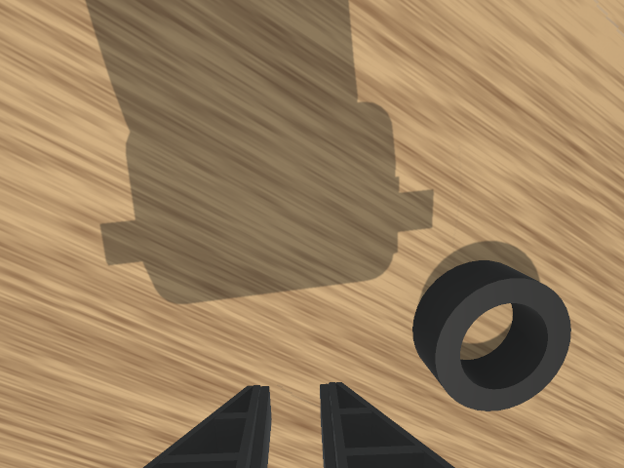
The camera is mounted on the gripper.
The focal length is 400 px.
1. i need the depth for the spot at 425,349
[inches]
5.5
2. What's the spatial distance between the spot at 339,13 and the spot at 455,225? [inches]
3.1
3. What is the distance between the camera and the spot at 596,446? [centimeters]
17.9
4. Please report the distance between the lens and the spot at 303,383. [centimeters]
14.9
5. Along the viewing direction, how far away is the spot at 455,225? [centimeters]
14.3
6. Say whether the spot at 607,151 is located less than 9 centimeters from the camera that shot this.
No
